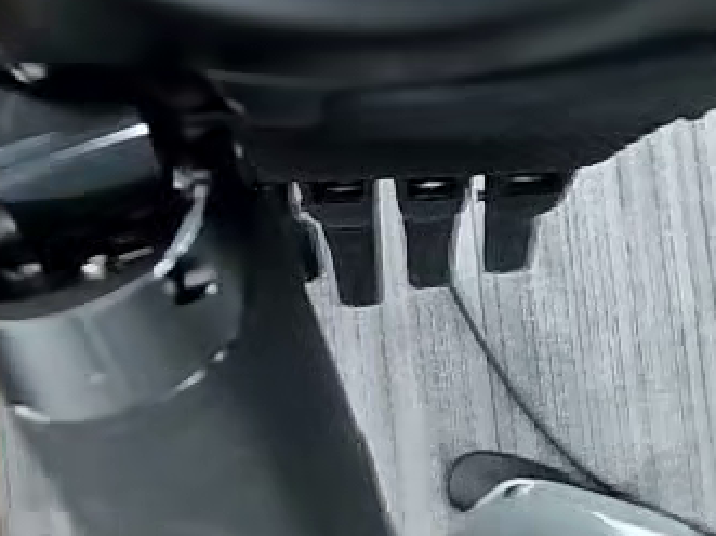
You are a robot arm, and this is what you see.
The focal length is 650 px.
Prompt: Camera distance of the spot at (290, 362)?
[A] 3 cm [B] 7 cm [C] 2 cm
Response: B

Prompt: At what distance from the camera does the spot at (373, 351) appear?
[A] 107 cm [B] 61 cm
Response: B

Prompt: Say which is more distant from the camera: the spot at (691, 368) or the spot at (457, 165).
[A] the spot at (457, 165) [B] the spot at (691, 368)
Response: B

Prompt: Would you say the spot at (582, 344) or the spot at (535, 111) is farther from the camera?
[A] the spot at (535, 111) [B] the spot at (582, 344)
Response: B

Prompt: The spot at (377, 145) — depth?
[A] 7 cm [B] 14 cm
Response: A

